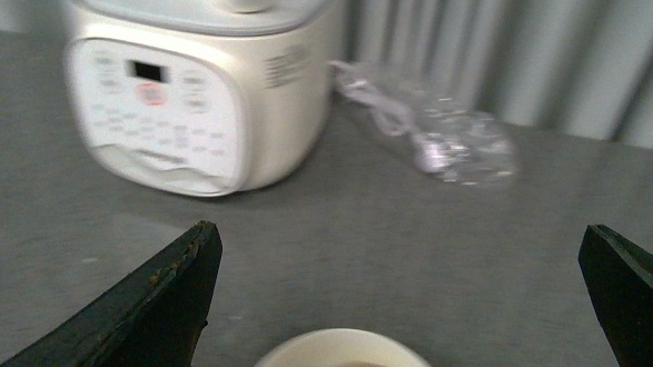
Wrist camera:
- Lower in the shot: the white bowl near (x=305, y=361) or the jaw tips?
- The white bowl near (x=305, y=361).
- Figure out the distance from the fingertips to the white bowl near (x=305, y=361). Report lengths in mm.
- 189 mm.
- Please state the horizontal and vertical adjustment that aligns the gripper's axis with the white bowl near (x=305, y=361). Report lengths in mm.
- Left by 38 mm; down by 168 mm.
